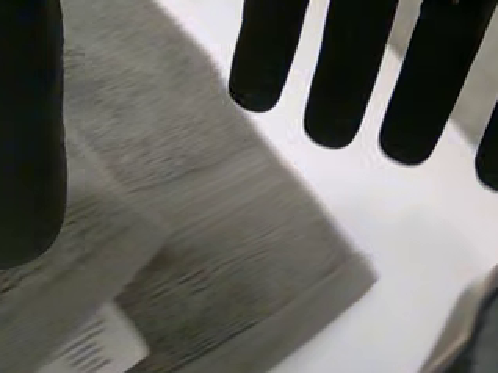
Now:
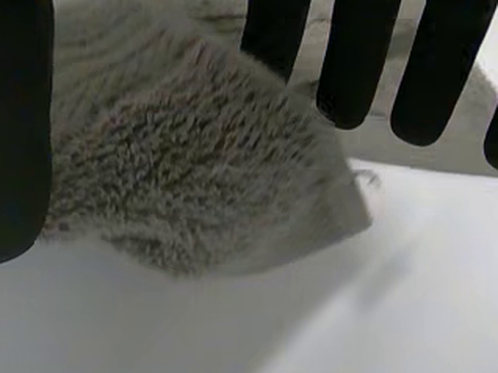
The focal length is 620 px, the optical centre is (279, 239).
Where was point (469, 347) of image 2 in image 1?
out of view
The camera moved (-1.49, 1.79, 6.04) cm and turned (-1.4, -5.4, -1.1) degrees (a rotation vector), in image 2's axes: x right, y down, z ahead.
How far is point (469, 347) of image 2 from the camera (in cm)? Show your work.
Match in image 1: out of view, so can't triangulate
Depth ≈ 22.9 cm
